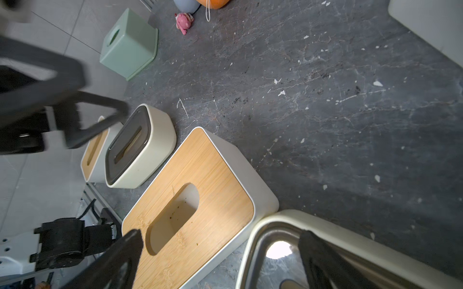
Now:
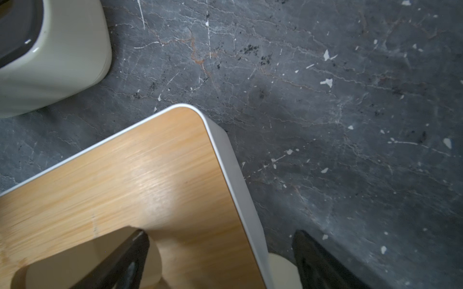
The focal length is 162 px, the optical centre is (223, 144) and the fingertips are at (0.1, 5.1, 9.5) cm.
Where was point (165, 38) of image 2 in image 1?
[197, 117]
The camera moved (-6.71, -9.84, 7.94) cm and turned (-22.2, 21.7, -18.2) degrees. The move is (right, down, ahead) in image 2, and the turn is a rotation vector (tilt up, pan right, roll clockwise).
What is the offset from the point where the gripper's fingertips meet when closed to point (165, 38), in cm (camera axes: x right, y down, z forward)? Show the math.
In image 1: (197, 117)
Lens distortion: small, but non-square pixels can throw off triangulation
Estimated depth: about 18.6 cm
Right of the camera: about -6.6 cm
Down from the camera: about -11.4 cm
Offset = (right, down, depth) - fingertips = (-6.6, -11.4, 18.6) - (0.1, 5.1, 9.5) = (-6.7, -16.5, 9.1) cm
Between the fingers? no
